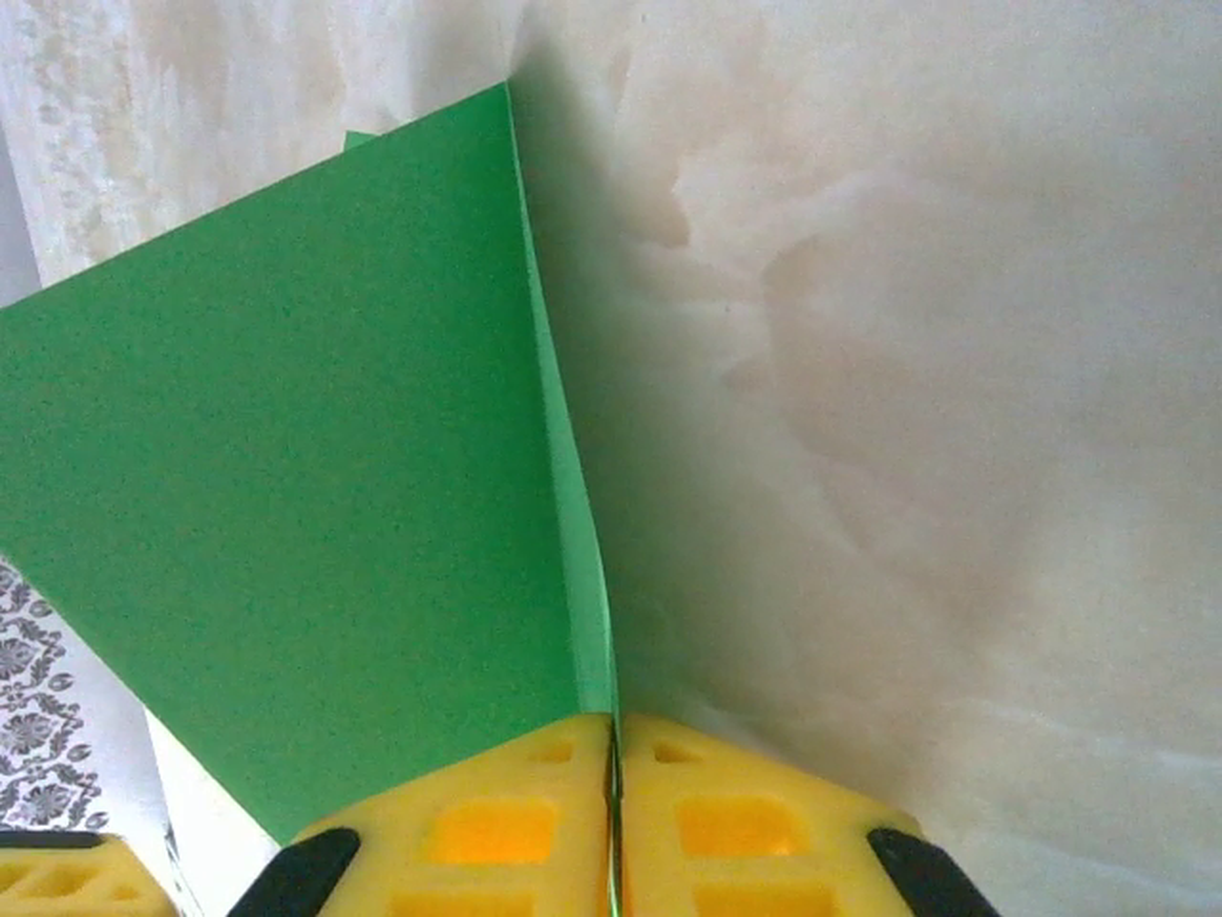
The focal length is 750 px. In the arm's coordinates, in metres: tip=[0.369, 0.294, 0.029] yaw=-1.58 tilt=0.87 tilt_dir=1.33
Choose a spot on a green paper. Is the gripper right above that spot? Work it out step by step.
Green paper: at (287, 472)
Where the gripper would land: (705, 700)
Offset right in the image ≈ -0.041 m
Offset up in the image ≈ 0.032 m
Image right, in the arm's axes = (cos(yaw), sin(yaw)) = (cos(-1.58), sin(-1.58)) = (-0.009, -1.000)
Image up, in the arm's axes = (-sin(yaw), cos(yaw)) = (1.000, -0.009)
Move = offset right * image right + offset up * image up = -0.041 * (-0.009, -1.000) + 0.032 * (1.000, -0.009) = (0.032, 0.041) m
Goal = tip + move = (0.369, 0.294) + (0.032, 0.041) = (0.401, 0.335) m
Length of the move = sqrt(0.032^2 + 0.041^2) = 0.052 m
Lined up (within 0.02 m)? 0.052 >= 0.02, so no
